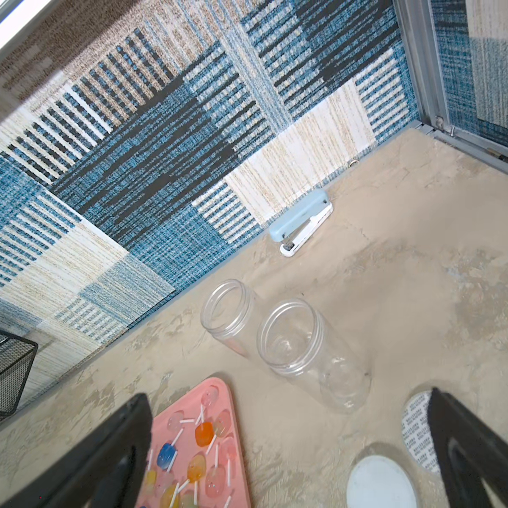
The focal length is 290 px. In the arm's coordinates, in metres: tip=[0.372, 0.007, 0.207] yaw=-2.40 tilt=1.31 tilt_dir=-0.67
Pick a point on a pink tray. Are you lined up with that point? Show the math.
Pink tray: at (187, 404)
Spot straight below the gripper: (425, 499)
Gap right in the image ≈ -0.269 m
Gap up in the image ≈ 0.104 m
Image right, in the arm's axes = (cos(yaw), sin(yaw)) = (cos(-2.40), sin(-2.40)) = (-0.737, -0.675)
Image up, in the arm's axes = (-sin(yaw), cos(yaw)) = (0.675, -0.737)
Move = gap right × image right + gap up × image up = -0.269 × (-0.737, -0.675) + 0.104 × (0.675, -0.737) = (0.268, 0.105) m
Goal = tip + move = (0.372, 0.007) + (0.268, 0.105) = (0.640, 0.112) m
Distance to move = √(0.268² + 0.105²) = 0.288 m
Lined up (within 0.02 m)? 0.288 ≥ 0.02, so no
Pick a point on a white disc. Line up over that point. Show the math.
White disc: at (379, 485)
Spot straight below the gripper: (425, 499)
Gap right in the image ≈ -0.029 m
Gap up in the image ≈ 0.008 m
Image right, in the arm's axes = (cos(yaw), sin(yaw)) = (cos(-2.40), sin(-2.40)) = (-0.737, -0.675)
Image up, in the arm's axes = (-sin(yaw), cos(yaw)) = (0.675, -0.737)
Move = gap right × image right + gap up × image up = -0.029 × (-0.737, -0.675) + 0.008 × (0.675, -0.737) = (0.027, 0.014) m
Goal = tip + move = (0.372, 0.007) + (0.027, 0.014) = (0.399, 0.021) m
Distance to move = √(0.027² + 0.014²) = 0.030 m
Lined up already (within 0.02 m)? 0.030 ≥ 0.02, so no
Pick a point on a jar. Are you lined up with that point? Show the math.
Jar: at (309, 360)
Spot straight below the gripper: (425, 499)
Gap right in the image ≈ -0.035 m
Gap up in the image ≈ 0.061 m
Image right, in the arm's axes = (cos(yaw), sin(yaw)) = (cos(-2.40), sin(-2.40)) = (-0.737, -0.675)
Image up, in the arm's axes = (-sin(yaw), cos(yaw)) = (0.675, -0.737)
Move = gap right × image right + gap up × image up = -0.035 × (-0.737, -0.675) + 0.061 × (0.675, -0.737) = (0.067, -0.021) m
Goal = tip + move = (0.372, 0.007) + (0.067, -0.021) = (0.439, -0.014) m
Distance to move = √(0.067² + (-0.021)²) = 0.070 m
Lined up (within 0.02 m)? 0.070 ≥ 0.02, so no
